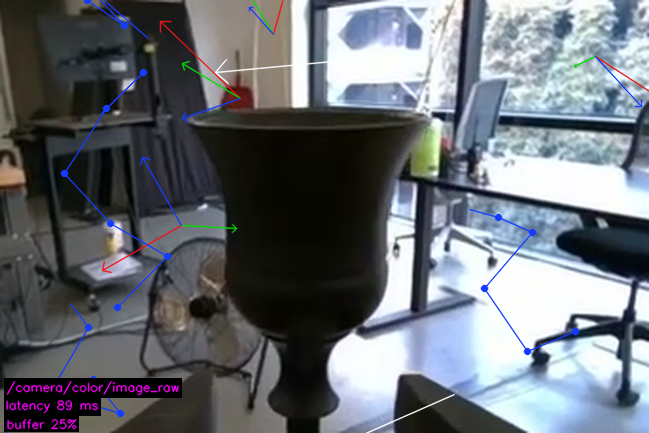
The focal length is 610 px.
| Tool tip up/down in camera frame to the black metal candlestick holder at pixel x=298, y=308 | Up |
